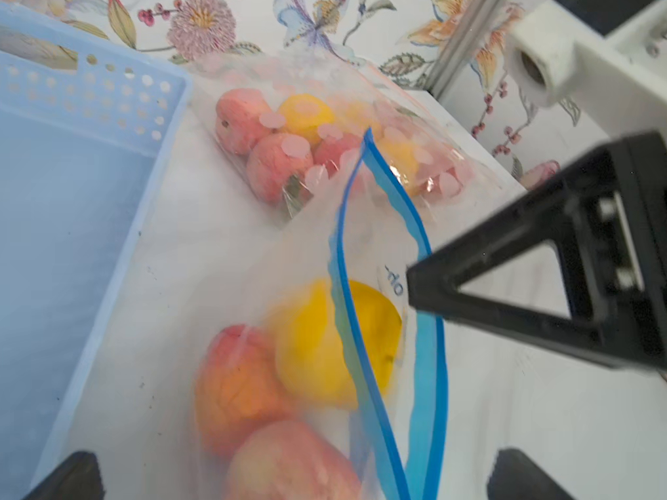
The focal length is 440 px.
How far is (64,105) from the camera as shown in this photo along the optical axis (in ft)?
1.160

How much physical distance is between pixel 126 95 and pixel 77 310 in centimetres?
17.9

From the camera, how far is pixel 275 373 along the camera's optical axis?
22.5 cm

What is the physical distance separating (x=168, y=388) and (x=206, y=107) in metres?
0.274

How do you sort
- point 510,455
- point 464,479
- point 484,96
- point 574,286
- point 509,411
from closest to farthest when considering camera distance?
point 510,455 → point 574,286 → point 464,479 → point 509,411 → point 484,96

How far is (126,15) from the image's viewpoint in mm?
468

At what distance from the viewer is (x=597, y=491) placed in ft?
1.221

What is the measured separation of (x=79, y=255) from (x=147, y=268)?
0.152 feet

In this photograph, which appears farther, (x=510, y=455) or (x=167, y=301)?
(x=167, y=301)

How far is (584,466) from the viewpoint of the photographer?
0.384 meters

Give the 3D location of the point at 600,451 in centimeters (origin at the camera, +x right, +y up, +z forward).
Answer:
(22.3, -15.8, 40.2)

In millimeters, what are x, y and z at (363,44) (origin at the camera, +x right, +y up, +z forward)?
(44, 313, 704)

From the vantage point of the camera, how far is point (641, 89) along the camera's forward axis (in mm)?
158

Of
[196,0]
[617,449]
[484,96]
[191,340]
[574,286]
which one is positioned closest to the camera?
[574,286]

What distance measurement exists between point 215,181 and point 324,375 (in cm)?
25.0

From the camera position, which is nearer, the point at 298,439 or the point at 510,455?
the point at 510,455

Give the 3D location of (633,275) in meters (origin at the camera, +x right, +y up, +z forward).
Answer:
(0.085, -0.006, 0.134)

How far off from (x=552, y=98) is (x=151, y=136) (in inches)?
12.61

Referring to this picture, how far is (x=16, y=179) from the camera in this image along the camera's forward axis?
0.312m

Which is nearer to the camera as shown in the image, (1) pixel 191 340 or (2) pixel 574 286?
(2) pixel 574 286

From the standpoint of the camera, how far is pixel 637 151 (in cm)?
13.5

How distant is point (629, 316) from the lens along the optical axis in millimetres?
134

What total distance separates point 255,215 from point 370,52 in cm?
44.8
